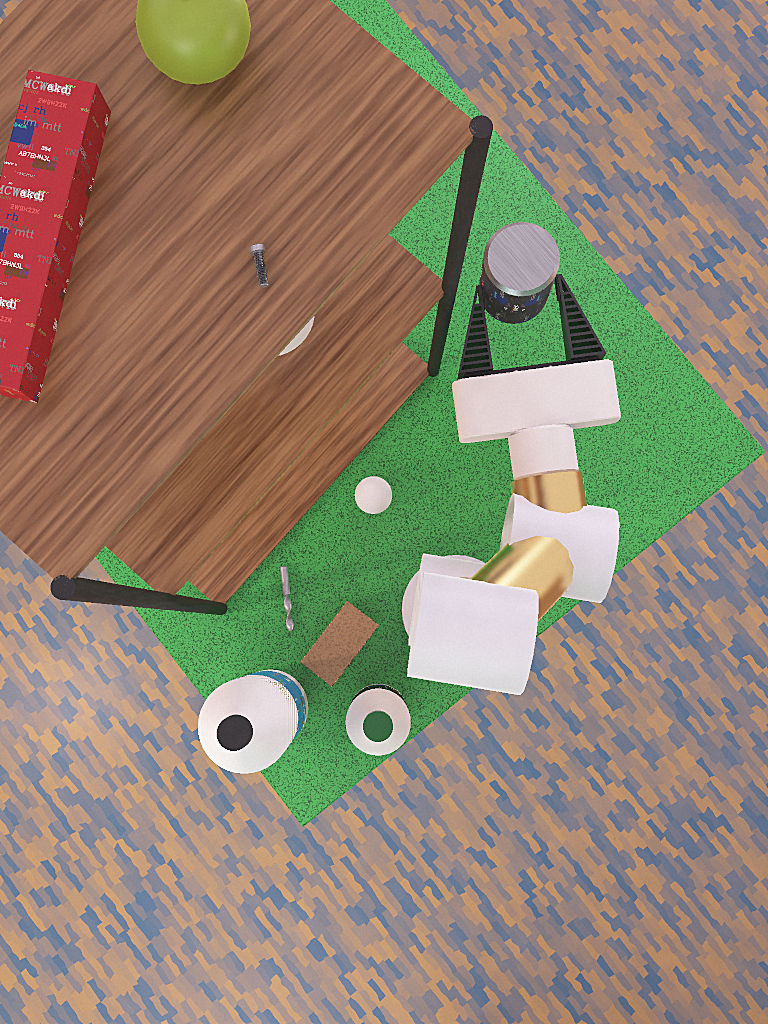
Q1. What depth does the camera see the bolt near (259, 263) at?
A1. The camera is 0.66 meters from the bolt near (259, 263).

Q2. For this photo, is the point at (742, 326) or the ball near (373, 495) closer to the camera?
A2. The ball near (373, 495) is in front.

Q3. I'm wondering how far the can near (518, 272) is from the ball near (373, 495).
A3. Around 0.31 meters, point to point.

Q4. Please estimate how far the point at (416, 369) lies from the bolt near (259, 263).
A4. I'd say 0.65 meters.

Q5. Give me the range from the camera to the point at (528, 582).
A5. 1.00 meters.

Q6. Camera distance of the can near (518, 272)?
A6. Maybe 1.06 meters.

